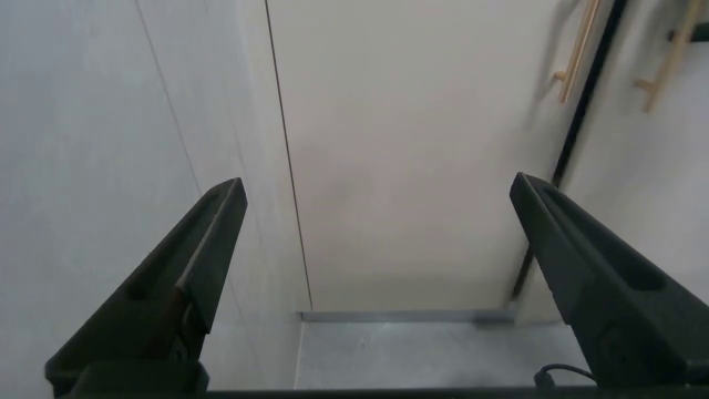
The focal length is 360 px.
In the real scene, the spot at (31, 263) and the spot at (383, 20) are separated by 38.1 cm, point to point.
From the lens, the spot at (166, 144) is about 24.4 cm away.
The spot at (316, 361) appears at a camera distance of 73.6 cm.
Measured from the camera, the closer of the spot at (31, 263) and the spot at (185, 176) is the spot at (31, 263).
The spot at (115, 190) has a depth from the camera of 19.5 cm.
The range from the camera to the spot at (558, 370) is 72.8 cm.
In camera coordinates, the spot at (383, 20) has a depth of 40.3 cm.
